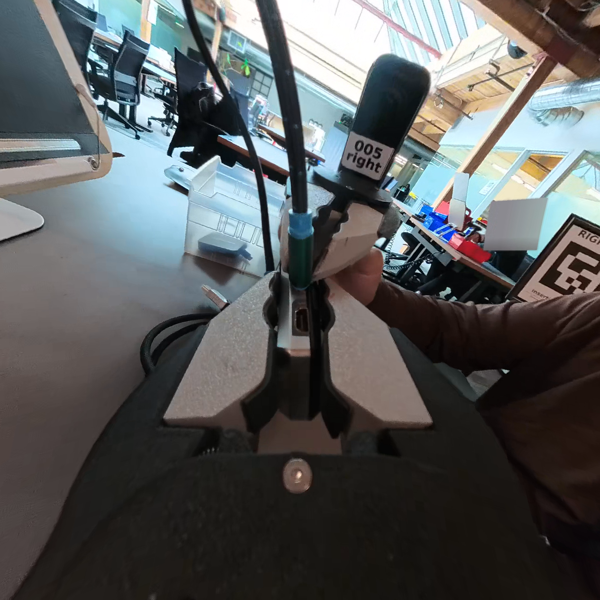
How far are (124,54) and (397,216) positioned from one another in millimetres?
3921

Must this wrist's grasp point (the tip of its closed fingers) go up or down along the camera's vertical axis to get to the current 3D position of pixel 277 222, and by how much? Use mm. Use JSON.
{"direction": "up", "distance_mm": 88}

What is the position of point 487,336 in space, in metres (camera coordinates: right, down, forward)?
(0.286, 0.055, 0.384)

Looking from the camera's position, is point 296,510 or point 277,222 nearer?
point 296,510

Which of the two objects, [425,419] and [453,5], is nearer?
[425,419]

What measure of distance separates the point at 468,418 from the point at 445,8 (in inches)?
264.63

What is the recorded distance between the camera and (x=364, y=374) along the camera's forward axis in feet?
0.25

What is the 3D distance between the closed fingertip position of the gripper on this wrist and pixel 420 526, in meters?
0.12

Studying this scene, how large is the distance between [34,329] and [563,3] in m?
5.33

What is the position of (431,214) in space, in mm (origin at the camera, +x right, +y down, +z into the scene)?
(1523, -987, 2917)

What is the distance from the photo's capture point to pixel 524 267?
231.7cm

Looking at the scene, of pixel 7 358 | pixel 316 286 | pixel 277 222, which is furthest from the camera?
pixel 277 222

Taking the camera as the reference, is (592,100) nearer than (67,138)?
No

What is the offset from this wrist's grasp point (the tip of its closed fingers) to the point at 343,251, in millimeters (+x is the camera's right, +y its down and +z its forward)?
(24, -11, -14)

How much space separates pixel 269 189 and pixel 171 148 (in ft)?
6.04

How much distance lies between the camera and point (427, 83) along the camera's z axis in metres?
0.17

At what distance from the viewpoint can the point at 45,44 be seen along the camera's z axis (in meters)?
0.22

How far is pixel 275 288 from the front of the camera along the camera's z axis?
0.12 m

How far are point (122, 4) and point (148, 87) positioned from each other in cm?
144.2

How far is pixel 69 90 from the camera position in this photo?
0.781 ft

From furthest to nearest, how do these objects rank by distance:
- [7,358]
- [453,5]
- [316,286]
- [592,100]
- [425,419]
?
[453,5] > [592,100] > [7,358] > [316,286] > [425,419]

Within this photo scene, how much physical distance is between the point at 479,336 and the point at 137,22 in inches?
289.95

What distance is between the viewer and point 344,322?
0.10 meters

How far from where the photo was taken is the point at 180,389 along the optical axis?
0.07m

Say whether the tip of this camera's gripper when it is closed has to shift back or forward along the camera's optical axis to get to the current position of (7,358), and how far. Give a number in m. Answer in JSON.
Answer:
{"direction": "forward", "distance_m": 0.019}

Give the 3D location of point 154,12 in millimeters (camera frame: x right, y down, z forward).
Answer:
(-2684, -5313, 4655)

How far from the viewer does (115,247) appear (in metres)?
0.31
